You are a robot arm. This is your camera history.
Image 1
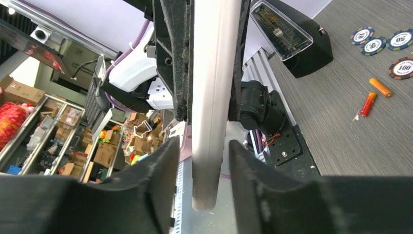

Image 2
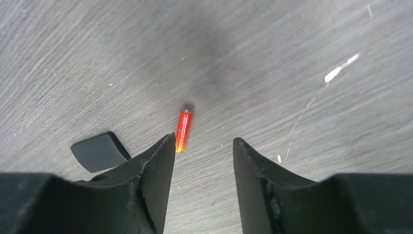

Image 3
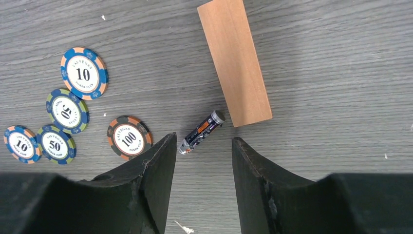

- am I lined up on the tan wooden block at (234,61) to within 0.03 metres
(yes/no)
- No
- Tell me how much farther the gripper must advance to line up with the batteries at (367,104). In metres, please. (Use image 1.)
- Around 0.158 metres
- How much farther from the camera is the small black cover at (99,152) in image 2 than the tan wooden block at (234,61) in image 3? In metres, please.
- 0.092 metres
